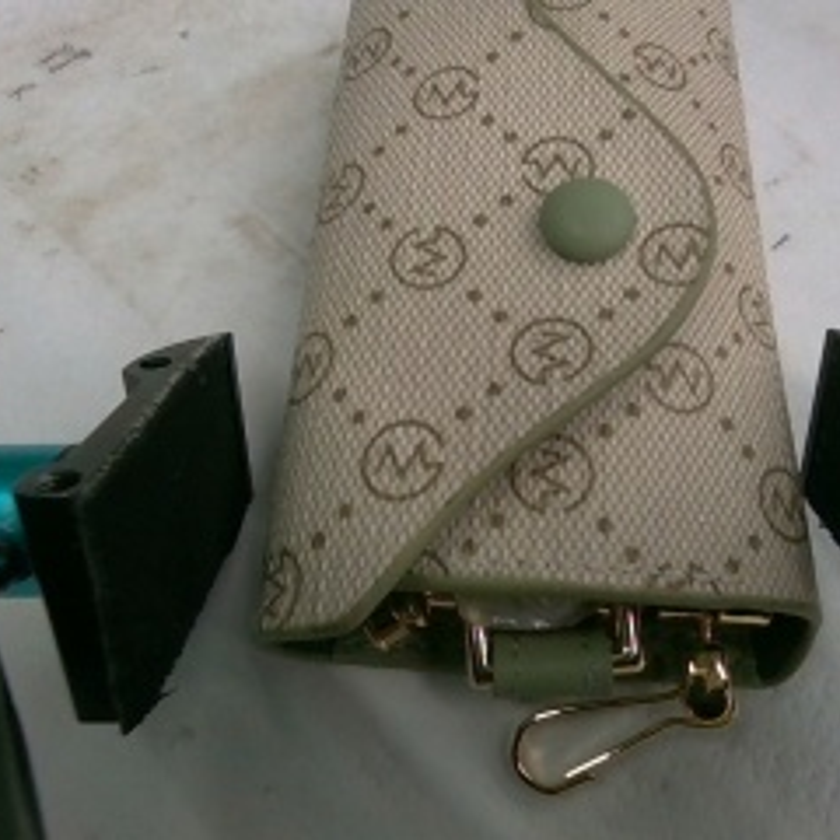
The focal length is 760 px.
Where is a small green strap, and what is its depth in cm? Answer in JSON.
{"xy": [551, 666], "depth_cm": 8.0}
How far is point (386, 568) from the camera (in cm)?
6.8
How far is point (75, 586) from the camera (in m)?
0.063
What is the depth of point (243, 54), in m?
0.133
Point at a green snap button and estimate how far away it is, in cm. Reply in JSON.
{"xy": [586, 215], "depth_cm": 8.1}
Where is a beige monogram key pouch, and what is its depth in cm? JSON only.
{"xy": [540, 533], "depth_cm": 7.4}
